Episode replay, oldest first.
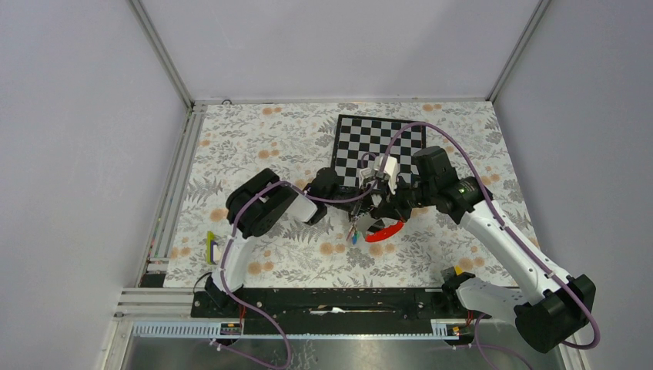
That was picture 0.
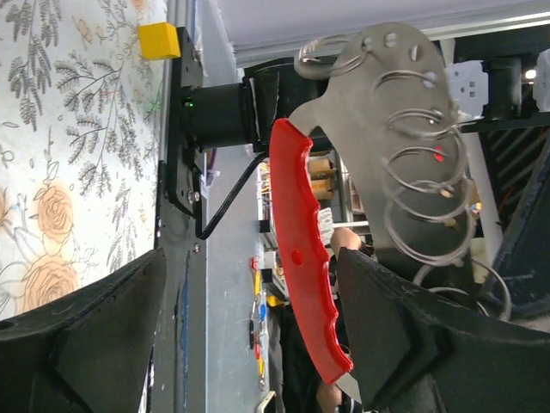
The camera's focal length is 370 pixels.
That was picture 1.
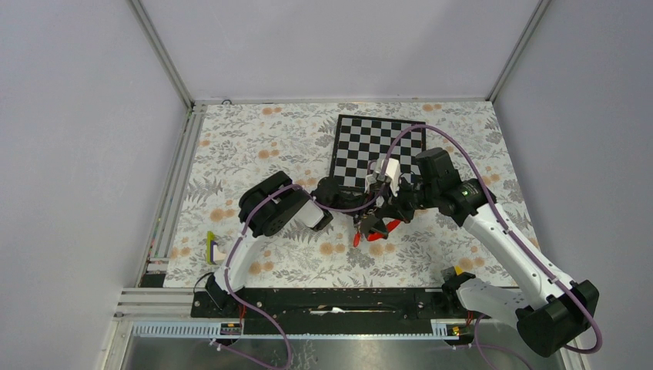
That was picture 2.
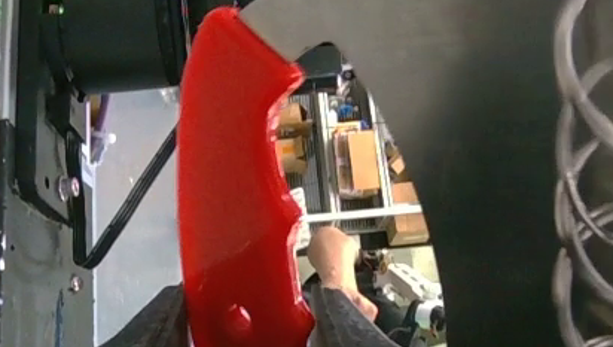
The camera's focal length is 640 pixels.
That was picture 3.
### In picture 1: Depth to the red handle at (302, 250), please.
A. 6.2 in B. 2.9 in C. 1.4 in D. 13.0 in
A.

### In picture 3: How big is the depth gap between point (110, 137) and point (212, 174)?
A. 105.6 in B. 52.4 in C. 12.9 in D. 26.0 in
C.

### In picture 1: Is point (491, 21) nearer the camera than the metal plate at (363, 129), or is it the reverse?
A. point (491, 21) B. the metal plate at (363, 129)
B.

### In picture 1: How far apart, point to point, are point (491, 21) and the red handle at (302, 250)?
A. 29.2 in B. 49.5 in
A.

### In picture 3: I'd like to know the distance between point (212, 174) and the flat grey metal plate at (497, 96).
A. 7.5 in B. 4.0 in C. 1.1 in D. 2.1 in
D.

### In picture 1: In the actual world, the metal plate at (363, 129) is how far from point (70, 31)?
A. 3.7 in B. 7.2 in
B.

